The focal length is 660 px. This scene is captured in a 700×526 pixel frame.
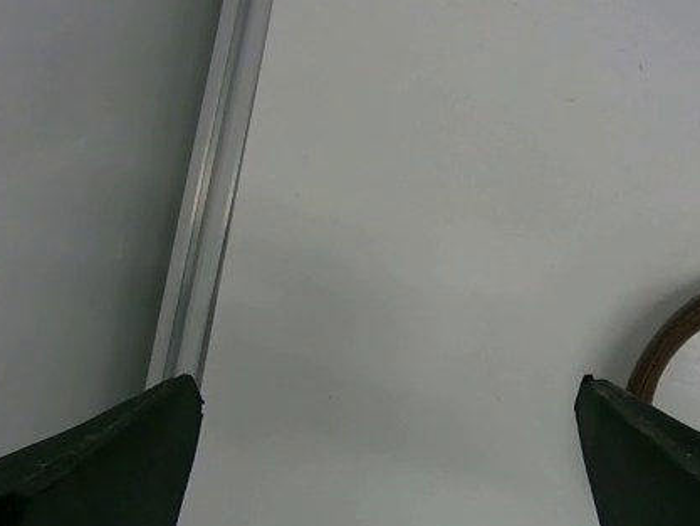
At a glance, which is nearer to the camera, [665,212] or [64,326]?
[665,212]

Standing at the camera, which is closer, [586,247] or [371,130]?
[586,247]

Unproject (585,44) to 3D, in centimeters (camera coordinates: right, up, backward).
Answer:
(10.8, 10.0, -29.9)

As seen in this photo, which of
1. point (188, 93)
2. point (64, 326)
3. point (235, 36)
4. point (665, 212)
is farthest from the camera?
point (188, 93)

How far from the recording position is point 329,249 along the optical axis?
1.098 feet

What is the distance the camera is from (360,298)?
32.8 centimetres

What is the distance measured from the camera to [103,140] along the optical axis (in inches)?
15.53

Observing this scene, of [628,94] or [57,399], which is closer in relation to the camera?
[628,94]

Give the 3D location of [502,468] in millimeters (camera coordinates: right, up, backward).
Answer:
(72, -97, -300)

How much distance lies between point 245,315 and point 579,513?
192 millimetres

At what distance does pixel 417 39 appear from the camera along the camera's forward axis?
32.5 cm

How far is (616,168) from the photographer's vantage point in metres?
0.29

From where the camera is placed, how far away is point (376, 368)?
323mm

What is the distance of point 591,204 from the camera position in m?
0.29

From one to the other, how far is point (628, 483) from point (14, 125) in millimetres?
332

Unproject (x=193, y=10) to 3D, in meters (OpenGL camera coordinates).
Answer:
(-0.094, 0.153, -0.423)

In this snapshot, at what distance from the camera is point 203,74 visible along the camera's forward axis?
1.407ft

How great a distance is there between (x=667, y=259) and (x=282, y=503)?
0.22 meters

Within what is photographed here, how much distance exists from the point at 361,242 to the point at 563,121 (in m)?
0.11

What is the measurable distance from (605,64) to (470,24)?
0.07m

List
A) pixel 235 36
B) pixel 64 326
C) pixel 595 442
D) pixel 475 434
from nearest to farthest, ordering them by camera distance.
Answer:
pixel 595 442, pixel 475 434, pixel 235 36, pixel 64 326

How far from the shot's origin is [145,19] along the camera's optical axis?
401 millimetres

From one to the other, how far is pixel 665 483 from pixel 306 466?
261 mm
